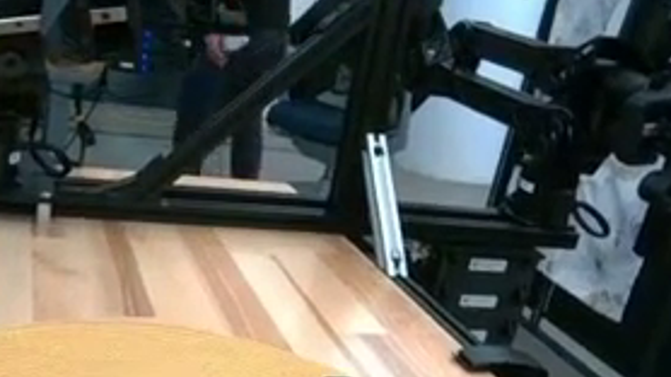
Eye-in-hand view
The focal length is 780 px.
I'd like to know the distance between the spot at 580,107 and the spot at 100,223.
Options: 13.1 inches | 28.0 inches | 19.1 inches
19.1 inches
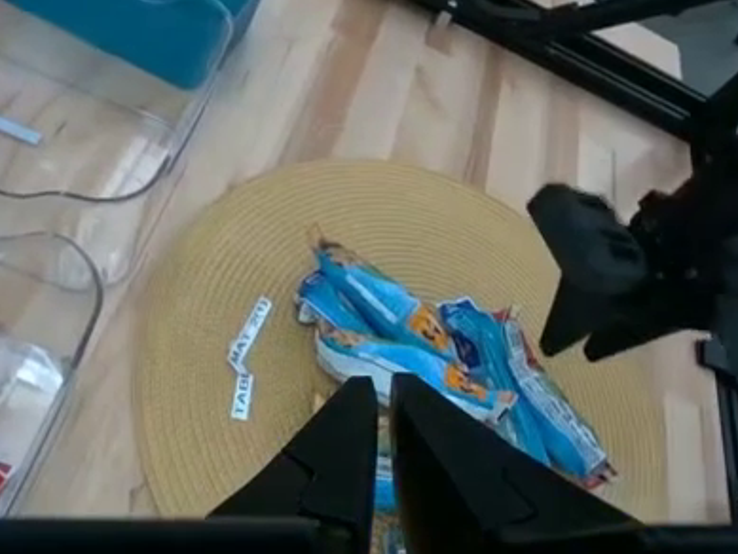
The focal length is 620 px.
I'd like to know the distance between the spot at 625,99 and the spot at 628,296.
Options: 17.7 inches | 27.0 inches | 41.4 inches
17.7 inches
